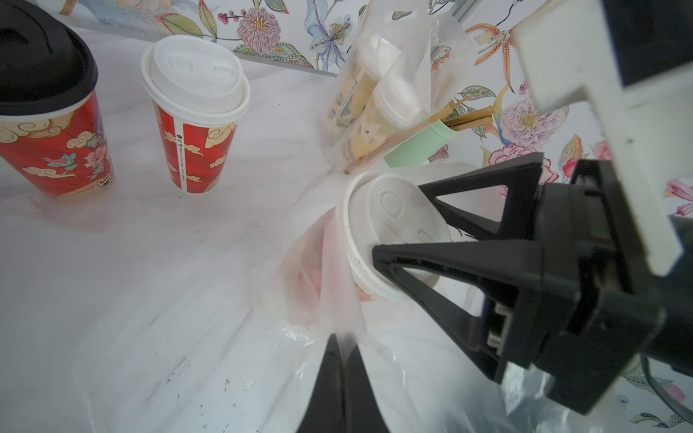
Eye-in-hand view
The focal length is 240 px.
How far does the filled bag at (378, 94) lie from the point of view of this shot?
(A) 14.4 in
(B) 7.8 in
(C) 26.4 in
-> A
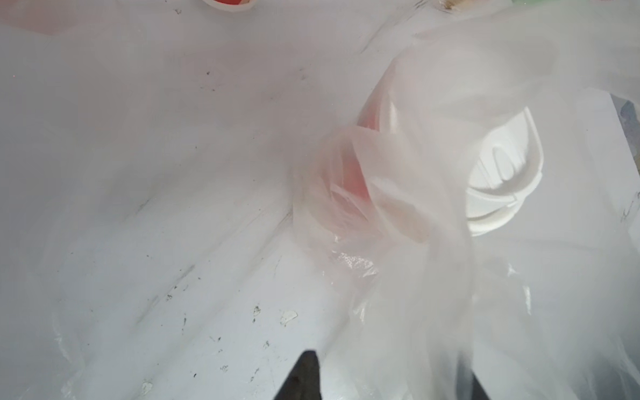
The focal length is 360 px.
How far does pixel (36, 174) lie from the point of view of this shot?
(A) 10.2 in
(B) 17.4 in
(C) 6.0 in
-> A
